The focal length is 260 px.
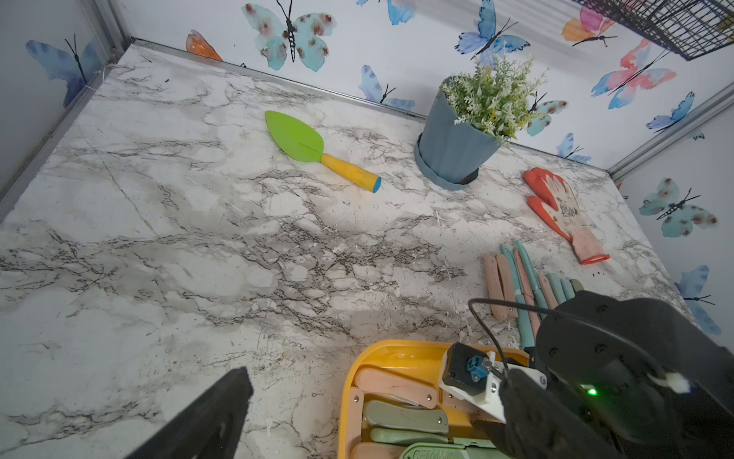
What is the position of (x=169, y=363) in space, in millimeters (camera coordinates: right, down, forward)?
(-194, 117, 248)

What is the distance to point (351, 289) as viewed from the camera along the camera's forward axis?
0.34 metres

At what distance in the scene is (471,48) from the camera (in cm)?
49.9

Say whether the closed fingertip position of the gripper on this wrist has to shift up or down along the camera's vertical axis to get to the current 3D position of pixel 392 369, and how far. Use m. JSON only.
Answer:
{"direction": "down", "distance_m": 0.090}

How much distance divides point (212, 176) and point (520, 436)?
39.7 cm

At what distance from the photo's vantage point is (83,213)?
0.28m

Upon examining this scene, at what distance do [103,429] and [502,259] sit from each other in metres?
0.51

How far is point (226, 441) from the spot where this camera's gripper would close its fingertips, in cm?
5.0

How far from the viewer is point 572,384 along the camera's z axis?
13.2 cm

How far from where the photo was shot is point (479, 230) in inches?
18.12

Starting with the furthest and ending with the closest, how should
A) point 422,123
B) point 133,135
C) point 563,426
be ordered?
1. point 422,123
2. point 133,135
3. point 563,426

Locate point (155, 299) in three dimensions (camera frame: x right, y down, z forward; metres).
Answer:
(-0.224, 0.064, 0.267)

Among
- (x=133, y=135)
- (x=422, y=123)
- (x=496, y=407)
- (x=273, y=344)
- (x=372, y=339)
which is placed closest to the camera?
(x=496, y=407)

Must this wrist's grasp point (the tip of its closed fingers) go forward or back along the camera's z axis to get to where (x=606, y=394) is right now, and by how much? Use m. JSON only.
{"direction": "forward", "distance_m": 0.030}

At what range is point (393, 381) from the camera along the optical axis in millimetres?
282

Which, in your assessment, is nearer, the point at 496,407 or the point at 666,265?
the point at 496,407

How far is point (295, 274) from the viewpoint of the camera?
32.3 cm

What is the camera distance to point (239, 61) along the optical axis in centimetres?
48.2

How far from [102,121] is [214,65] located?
195 mm

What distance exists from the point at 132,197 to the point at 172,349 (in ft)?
0.59

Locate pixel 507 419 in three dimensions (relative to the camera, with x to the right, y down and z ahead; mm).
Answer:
(47, 60, 89)

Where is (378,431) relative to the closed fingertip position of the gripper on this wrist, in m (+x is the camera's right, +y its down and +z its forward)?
(0.007, 0.134, 0.162)

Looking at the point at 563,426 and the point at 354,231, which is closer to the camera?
the point at 563,426

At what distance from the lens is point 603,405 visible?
0.13 meters

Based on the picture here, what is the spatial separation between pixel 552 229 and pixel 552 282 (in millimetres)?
128

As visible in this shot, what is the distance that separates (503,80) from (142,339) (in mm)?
526
